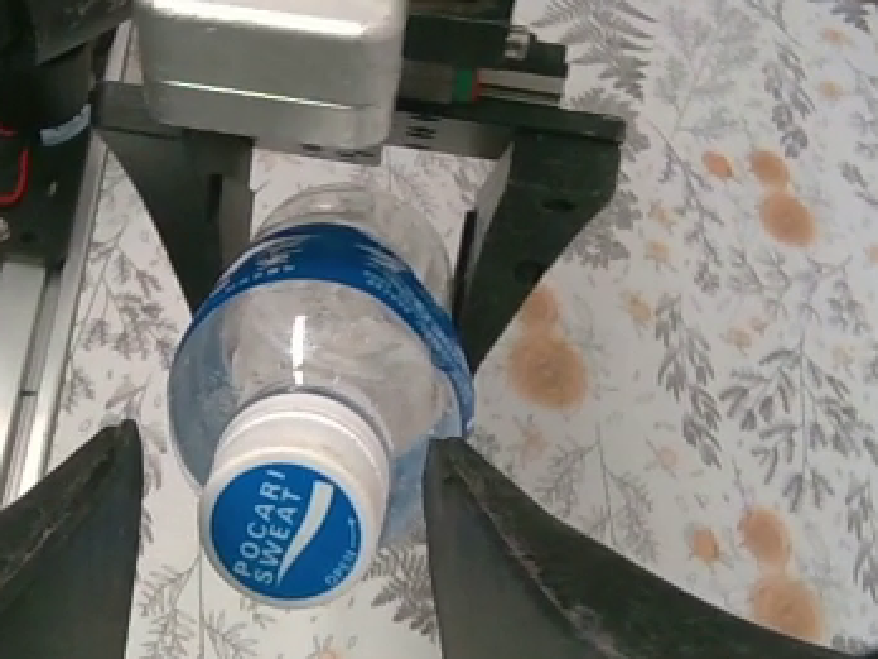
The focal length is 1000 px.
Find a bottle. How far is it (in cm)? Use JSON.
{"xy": [331, 321], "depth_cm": 18.8}
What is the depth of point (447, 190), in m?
0.59
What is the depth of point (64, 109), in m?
0.52
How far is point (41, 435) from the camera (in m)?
0.47
